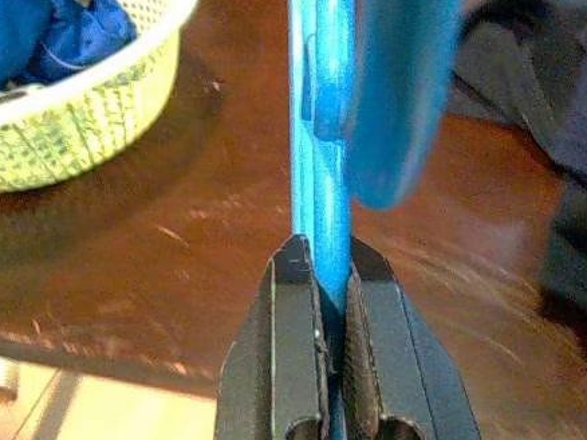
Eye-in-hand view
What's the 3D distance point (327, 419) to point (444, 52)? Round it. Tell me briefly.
I get 2 inches.
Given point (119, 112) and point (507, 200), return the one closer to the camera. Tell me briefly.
Point (507, 200) is nearer.
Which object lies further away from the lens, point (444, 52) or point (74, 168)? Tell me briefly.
Point (74, 168) is more distant.
